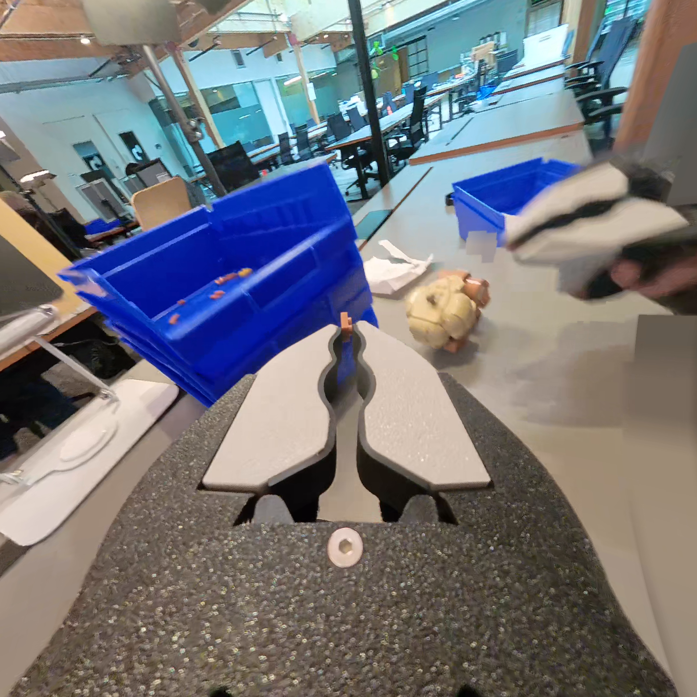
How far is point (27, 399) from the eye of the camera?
139.3 cm

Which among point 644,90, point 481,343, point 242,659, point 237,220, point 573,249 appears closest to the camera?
point 242,659

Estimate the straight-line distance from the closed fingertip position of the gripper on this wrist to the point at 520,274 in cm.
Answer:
41.6

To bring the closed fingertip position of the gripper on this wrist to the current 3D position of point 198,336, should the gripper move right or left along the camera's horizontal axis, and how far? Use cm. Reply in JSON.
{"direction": "left", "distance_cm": 10.3}

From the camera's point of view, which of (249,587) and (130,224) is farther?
(130,224)

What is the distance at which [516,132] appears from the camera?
4.548 ft

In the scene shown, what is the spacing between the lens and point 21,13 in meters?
3.881

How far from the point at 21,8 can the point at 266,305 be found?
710.0 centimetres

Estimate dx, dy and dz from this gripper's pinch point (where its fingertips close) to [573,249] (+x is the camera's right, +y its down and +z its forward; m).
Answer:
(0.146, -0.054, 0.045)

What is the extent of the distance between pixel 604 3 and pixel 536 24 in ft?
4.031

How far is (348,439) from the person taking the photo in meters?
0.310

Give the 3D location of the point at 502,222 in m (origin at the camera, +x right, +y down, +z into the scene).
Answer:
(0.268, -0.218, 0.508)

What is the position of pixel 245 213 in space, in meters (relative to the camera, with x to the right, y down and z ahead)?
(-0.137, -0.180, 0.390)

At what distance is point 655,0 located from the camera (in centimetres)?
95.4

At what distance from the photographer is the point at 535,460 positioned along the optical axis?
0.069m

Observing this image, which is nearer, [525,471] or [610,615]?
[610,615]

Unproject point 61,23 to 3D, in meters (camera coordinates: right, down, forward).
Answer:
(-4.188, -4.739, 4.268)

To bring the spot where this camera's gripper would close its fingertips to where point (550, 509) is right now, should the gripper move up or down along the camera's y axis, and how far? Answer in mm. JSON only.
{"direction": "down", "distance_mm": 42}

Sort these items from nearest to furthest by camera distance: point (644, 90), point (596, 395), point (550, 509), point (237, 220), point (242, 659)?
1. point (242, 659)
2. point (550, 509)
3. point (596, 395)
4. point (237, 220)
5. point (644, 90)

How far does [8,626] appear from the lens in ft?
0.842

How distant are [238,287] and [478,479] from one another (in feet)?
0.696

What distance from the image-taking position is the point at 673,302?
0.757 ft

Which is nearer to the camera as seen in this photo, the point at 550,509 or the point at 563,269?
the point at 550,509

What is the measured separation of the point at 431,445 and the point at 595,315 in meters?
0.393

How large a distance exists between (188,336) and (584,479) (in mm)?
313

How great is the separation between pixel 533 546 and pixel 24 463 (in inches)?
24.33

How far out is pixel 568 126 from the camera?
4.073 ft
